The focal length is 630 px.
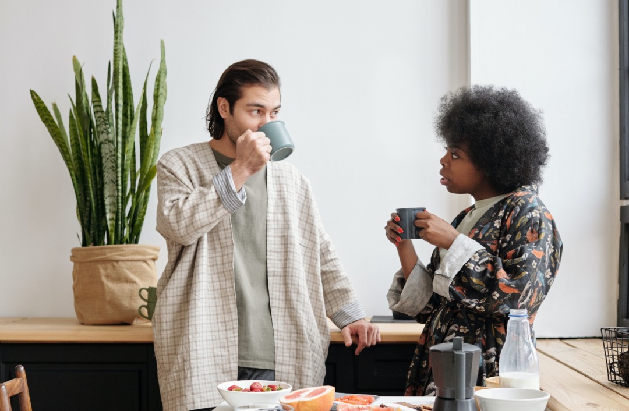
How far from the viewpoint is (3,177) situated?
289cm

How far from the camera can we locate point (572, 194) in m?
2.65

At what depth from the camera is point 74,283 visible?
2578 millimetres

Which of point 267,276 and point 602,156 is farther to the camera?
point 602,156

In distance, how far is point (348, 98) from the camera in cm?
286

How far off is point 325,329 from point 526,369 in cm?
81

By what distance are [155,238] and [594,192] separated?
6.34ft

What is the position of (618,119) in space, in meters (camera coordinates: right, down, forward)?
(1.29, -0.37, 2.66)

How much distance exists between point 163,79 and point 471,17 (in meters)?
1.35

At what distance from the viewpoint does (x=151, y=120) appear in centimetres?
267

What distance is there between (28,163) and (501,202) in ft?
7.14

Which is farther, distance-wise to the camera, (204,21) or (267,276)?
(204,21)

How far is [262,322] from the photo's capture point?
1.93 metres

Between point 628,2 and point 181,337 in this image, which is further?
point 628,2

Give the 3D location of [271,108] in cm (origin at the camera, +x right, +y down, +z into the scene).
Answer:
(-14, -31, 198)

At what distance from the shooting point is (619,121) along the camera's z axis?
8.71 feet

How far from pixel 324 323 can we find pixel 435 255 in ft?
1.46

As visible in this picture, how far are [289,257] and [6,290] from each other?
162 cm

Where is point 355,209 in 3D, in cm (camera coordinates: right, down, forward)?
(19, 2, 284)

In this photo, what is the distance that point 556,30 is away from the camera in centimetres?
269

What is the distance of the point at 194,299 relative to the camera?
1.88 metres
